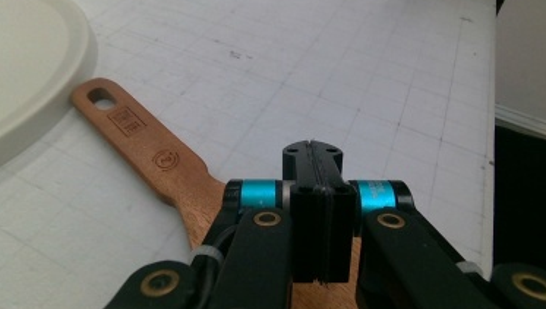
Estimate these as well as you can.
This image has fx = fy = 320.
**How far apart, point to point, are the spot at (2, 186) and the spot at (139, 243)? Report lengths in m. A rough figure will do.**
0.07 metres.

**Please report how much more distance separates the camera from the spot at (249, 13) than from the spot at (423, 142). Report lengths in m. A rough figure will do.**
0.08 metres.

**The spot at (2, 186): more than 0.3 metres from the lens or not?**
No.

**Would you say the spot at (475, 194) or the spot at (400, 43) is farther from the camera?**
The spot at (400, 43).

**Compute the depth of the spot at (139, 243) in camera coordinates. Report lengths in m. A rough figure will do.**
0.13 metres.

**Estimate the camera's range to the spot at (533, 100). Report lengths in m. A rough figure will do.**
1.16 metres.

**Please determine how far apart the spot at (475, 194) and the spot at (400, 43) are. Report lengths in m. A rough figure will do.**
0.13 metres.

